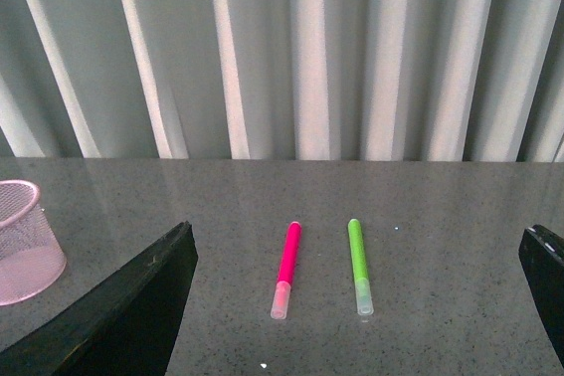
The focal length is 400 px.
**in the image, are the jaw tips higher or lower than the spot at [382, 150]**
lower

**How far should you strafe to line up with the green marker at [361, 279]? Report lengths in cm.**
right 3.7

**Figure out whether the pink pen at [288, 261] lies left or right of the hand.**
left

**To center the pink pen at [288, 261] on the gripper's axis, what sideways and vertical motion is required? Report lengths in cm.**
left 4.2 and down 26.3

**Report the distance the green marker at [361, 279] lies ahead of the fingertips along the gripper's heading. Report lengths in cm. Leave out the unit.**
21.9

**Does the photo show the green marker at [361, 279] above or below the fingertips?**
below

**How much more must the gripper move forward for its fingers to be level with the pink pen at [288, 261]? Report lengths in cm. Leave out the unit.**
24.4

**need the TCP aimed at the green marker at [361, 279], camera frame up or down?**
down

